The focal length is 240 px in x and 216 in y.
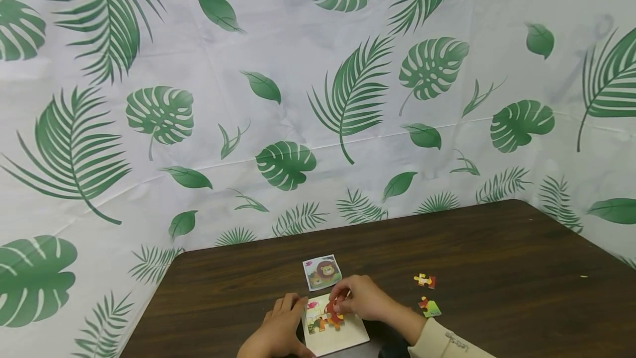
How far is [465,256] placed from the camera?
21.37 inches

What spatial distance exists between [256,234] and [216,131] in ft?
1.096

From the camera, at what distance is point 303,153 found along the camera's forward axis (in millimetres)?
587

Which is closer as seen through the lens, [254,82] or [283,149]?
[254,82]

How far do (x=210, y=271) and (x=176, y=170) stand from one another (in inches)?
11.48

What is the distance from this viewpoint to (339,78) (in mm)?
513

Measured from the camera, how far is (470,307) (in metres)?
0.431

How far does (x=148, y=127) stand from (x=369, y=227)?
610 millimetres

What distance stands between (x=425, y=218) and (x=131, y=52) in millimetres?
810

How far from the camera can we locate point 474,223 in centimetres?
63.9

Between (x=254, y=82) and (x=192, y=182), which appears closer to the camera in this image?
(x=254, y=82)

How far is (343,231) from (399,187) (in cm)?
20.7

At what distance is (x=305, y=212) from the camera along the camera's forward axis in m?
0.669

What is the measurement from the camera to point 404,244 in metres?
0.603

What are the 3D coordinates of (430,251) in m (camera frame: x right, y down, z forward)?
(0.277, 0.191, 0.569)

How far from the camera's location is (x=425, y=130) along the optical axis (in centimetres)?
59.0

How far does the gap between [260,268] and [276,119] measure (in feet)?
1.325

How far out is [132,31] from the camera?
437 millimetres

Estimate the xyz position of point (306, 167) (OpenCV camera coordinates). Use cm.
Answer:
(-2.2, -3.5, 60.6)

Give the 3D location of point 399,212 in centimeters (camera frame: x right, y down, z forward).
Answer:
(24.7, 10.5, 69.5)
